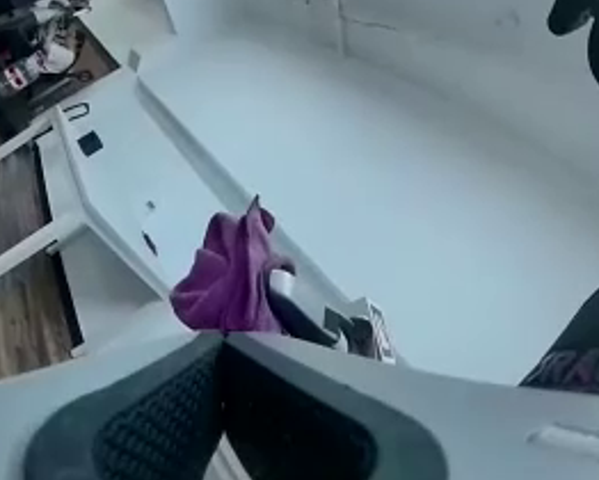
Query: Which is farther out, the surface at (497, 42) or the cloth at (234, 273)?
Result: The surface at (497, 42) is more distant.
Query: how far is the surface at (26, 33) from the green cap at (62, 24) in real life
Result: I don't see a green cap.
